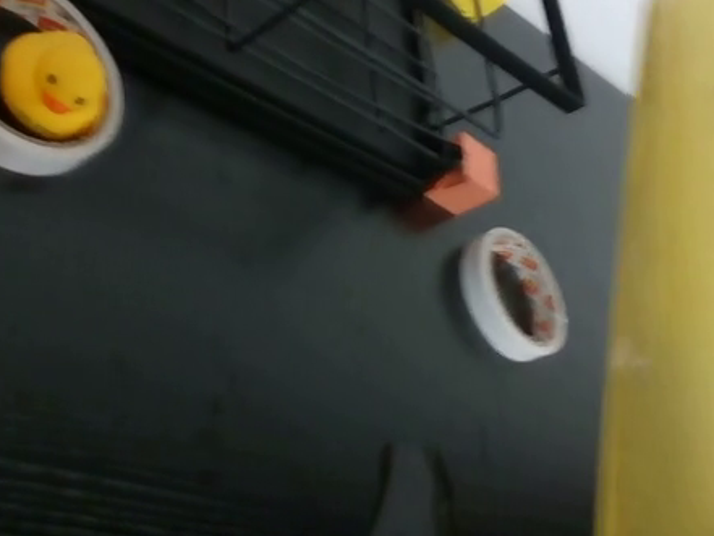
[request] What distance separates the surface at (439, 214) from the surface at (455, 293)? [mm]
[reply] 61 mm
[request] Estimate the camera's range to the surface at (569, 366). [mm]
[reply] 727 mm
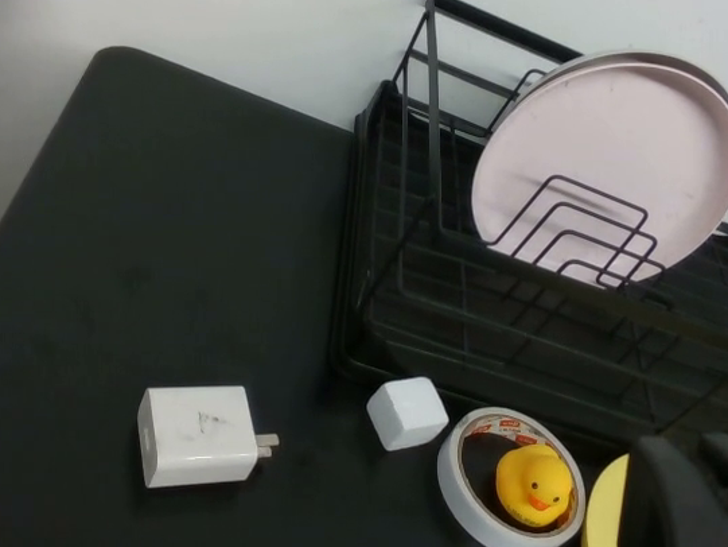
[request] What distance separates the surface at (443, 138) from the surface at (275, 205)? [mm]
[reply] 210 mm
[request] Estimate the camera's range to the surface at (443, 138). [mm]
[reply] 768 mm
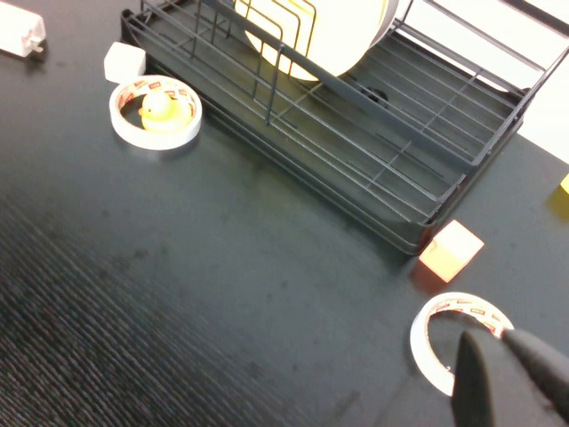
[request] What distance separates the surface at (426, 197) from the surface at (218, 394)? [mm]
[reply] 293 mm
[request] Estimate the camera's range to the surface at (317, 120). [mm]
[reply] 598 mm
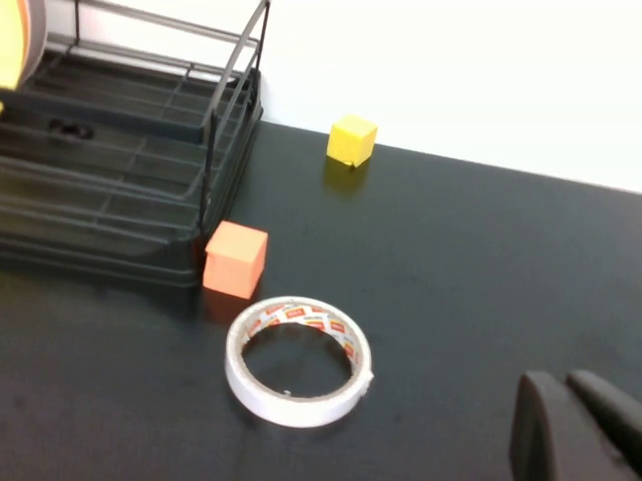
[request] What distance separates the surface at (275, 401) from the surface at (237, 201)? [mm]
[reply] 220 mm
[request] Estimate the camera's range to the surface at (552, 326). [mm]
[reply] 490 mm
